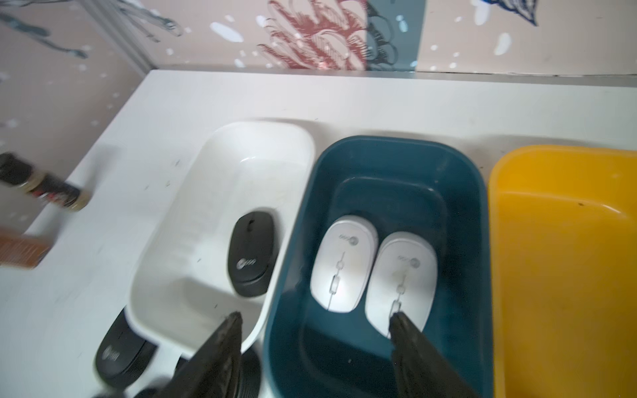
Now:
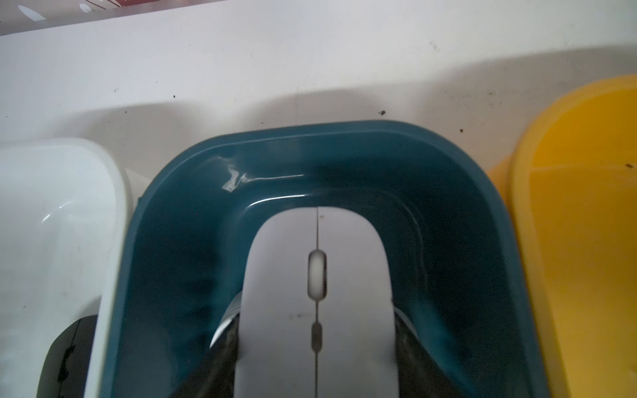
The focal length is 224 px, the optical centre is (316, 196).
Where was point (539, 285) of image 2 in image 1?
[493, 213]
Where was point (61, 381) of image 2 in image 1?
[248, 232]
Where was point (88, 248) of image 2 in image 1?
[256, 183]
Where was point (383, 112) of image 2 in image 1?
hidden
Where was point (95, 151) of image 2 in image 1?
[302, 131]
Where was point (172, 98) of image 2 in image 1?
[315, 119]
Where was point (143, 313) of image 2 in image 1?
[313, 198]
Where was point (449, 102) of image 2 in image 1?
[476, 151]
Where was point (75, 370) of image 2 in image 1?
[255, 229]
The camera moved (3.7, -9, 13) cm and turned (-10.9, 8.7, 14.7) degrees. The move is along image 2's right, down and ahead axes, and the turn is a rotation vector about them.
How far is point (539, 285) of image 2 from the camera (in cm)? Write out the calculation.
In image 1: (493, 213)
Lens distortion: small
Without the rotation = (493, 213) rotated by (10.9, -8.7, -14.7) degrees = (440, 133)
Shift in y = 133 - 285 = -152 px
Pixels from centre = 133 - 196 = -63 px
Depth = (focal length * move down - pixels from centre * move ahead) / shift = (224 * (-9) - (-63) * 13) / (-152) = (-2016 - (-819)) / (-152) = -1197 / (-152) = 7.9 cm
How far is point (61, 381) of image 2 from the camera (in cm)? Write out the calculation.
In image 1: (248, 232)
Lens distortion: small, but non-square pixels can throw off triangulation
Estimated depth: about 13.5 cm
